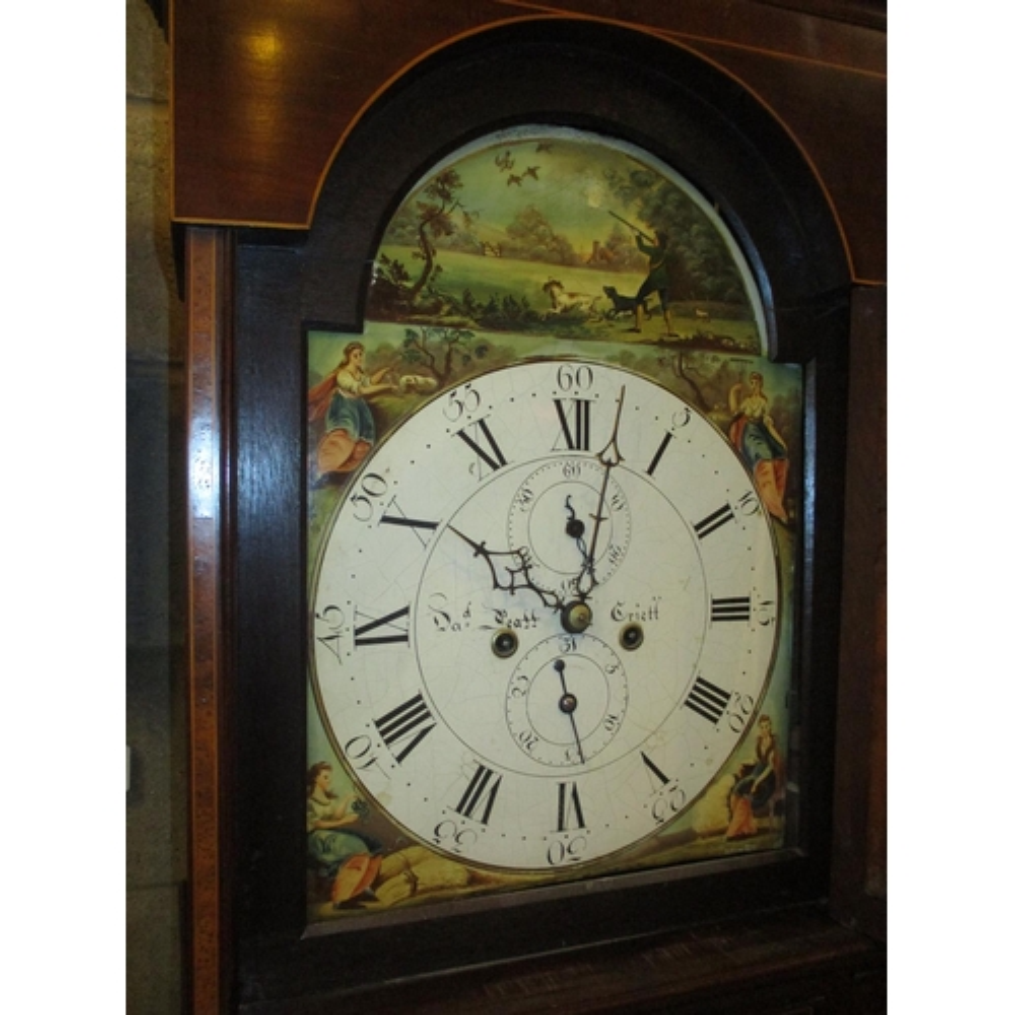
Operator: What distance is the clock dial at x=543, y=616 from the camera at?
1) 21.1 cm 2) 42.3 cm 3) 171.2 cm 4) 85.1 cm
Robot: 4
Operator: How much distance lies between the clock dial at x=543, y=616 and point x=319, y=277, point to point?
1) 41.7 cm 2) 7.7 cm 3) 23.8 cm 4) 13.5 cm
Robot: 3
Operator: What depth would a depth sensor at the camera report for point x=624, y=35?
1) 142.0 cm 2) 82.1 cm
Robot: 2
Operator: camera to point x=319, y=277 distance pls
1) 79.0 cm 2) 166.4 cm
Robot: 1
Operator: Point x=871, y=831 is how far from the camera?
1) 87.2 cm 2) 143.6 cm
Robot: 1
Operator: Determine whether point x=545, y=120 is located at a distance greater than 200 cm from the camera.
1) No 2) Yes
Robot: 1
